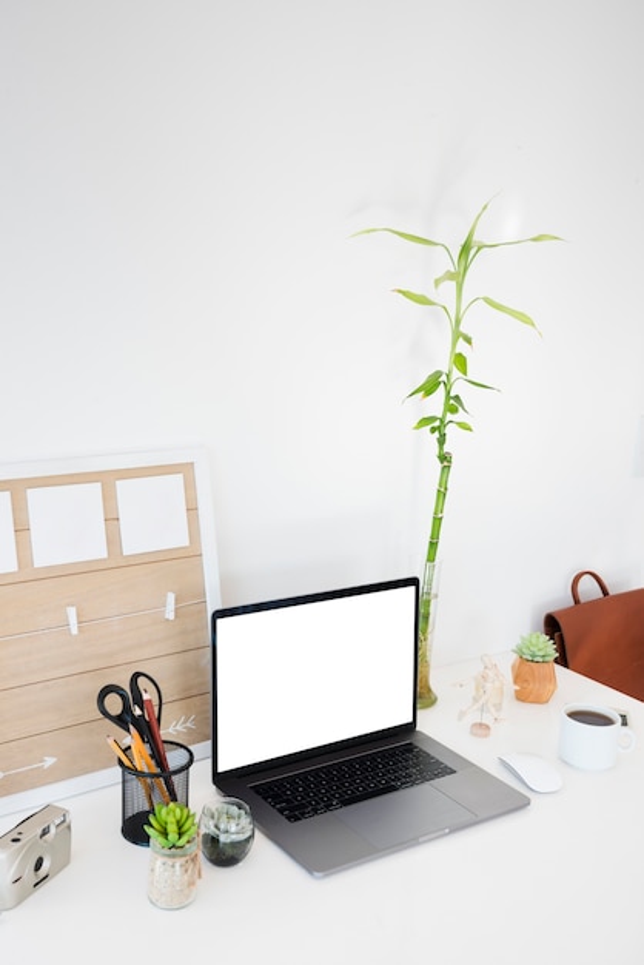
In the actual world, the glass vase near (427,634) is how far from the laptop keyboard near (350,780)?

0.30 meters

The desk plant arrangement near (450,396) — depth?

2.10 meters

Which of the two, the black mesh pencil holder near (153,790) or the glass vase near (427,634), is further from the camera?

the glass vase

For the log: distance between the desk plant arrangement near (450,396) and the laptop near (338,728)?

0.48 meters

So how far away from us is the laptop near (338,728) in this picture?

1.97 meters

Camera-to-spot at pixel (96,215) range?

1.85 meters

the spot at pixel (154,668) or the spot at pixel (566,581) nearer to camera

the spot at pixel (154,668)

Is the laptop keyboard near (350,780) at less than 4 meters from the camera? True or false?

true

